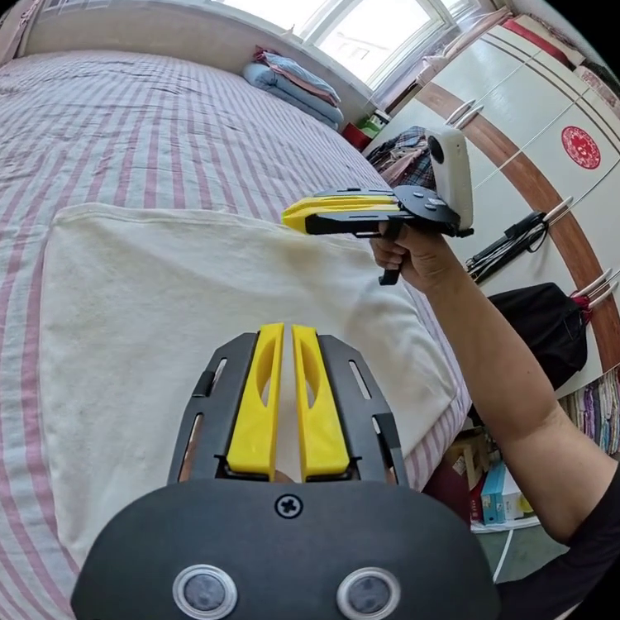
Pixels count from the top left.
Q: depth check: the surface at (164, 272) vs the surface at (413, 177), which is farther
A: The surface at (413, 177)
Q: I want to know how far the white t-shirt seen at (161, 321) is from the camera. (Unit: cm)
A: ~23.4 cm
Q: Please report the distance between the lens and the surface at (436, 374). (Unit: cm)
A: ~59.2 cm
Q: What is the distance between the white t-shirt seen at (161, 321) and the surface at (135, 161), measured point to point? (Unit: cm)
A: ~39.0 cm
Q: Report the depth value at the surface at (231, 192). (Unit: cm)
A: ~46.9 cm
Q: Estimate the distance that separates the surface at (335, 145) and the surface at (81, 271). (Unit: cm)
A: ~174.1 cm
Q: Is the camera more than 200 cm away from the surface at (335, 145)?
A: No
